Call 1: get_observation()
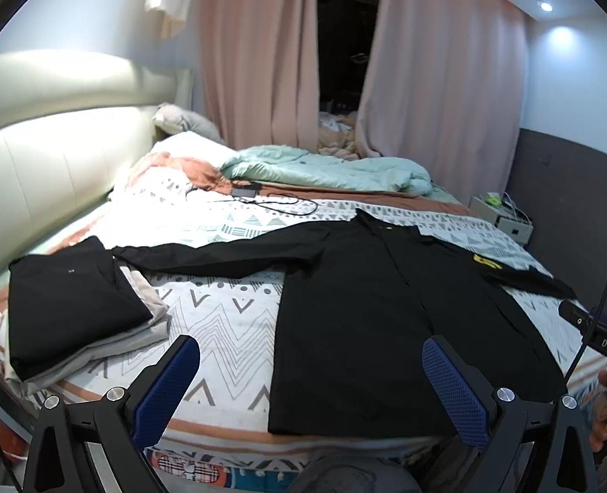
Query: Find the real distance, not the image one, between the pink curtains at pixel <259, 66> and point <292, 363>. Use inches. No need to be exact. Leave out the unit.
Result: 67
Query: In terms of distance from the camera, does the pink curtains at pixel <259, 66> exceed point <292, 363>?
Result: Yes.
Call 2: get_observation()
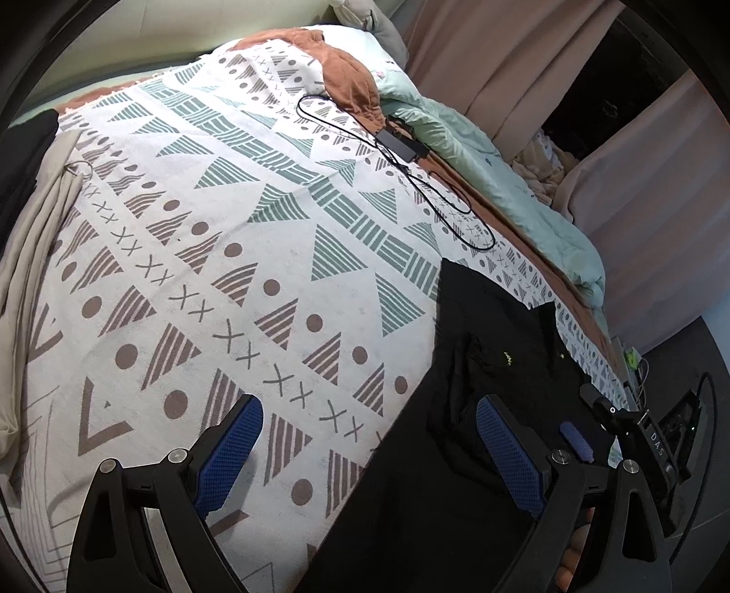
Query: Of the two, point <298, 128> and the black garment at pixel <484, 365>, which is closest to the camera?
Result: black garment at pixel <484, 365>
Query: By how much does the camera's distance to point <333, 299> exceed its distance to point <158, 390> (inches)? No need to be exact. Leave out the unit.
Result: 5
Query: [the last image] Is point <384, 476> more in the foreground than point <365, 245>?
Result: Yes.
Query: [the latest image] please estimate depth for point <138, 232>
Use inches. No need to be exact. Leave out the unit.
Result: 7
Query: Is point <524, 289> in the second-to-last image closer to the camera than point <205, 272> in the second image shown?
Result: No.
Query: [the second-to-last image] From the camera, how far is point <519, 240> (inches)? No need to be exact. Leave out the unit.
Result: 57
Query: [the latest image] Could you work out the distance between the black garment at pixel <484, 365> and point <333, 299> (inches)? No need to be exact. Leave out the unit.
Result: 7
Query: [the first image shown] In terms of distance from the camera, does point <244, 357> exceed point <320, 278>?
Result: No.
